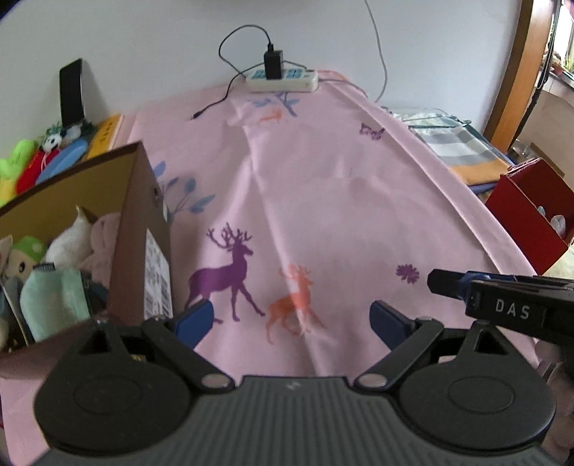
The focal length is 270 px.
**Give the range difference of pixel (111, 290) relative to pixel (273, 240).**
approx. -16.0cm

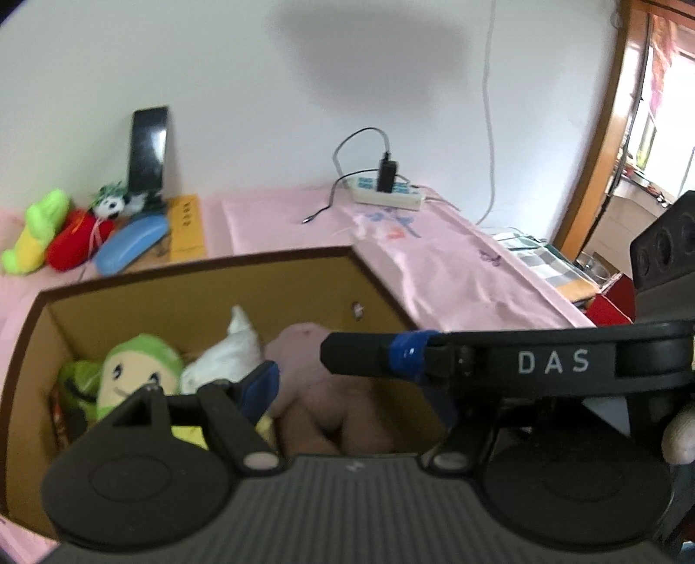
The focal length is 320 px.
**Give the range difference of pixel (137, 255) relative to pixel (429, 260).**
approx. -13.2cm

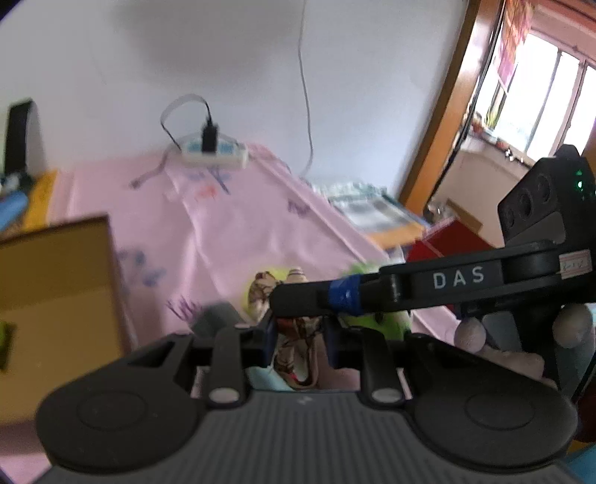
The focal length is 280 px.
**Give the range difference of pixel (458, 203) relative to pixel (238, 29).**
approx. 183.4cm

